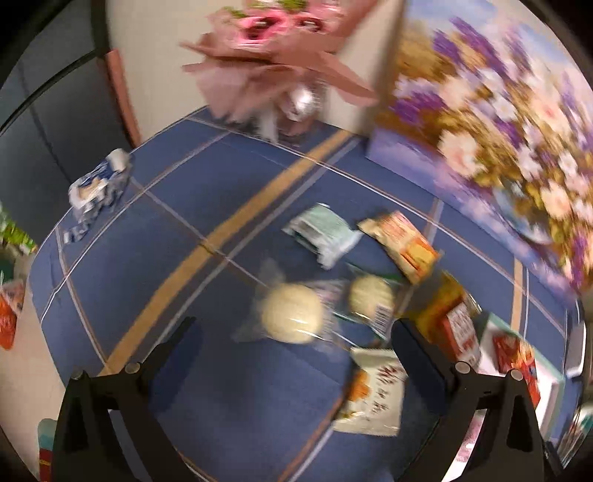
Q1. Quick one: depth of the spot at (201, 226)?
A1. 29.1 cm

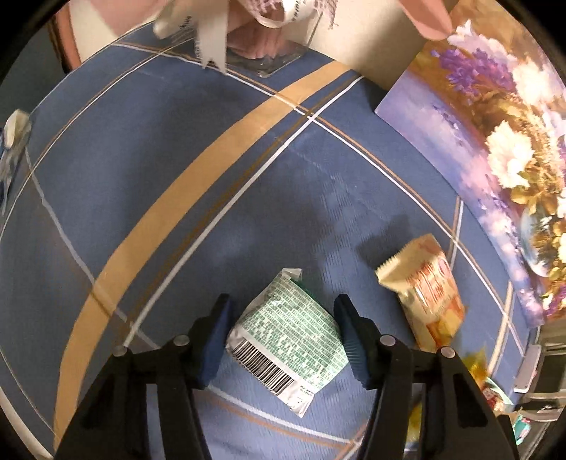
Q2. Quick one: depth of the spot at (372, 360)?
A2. 6.5 cm

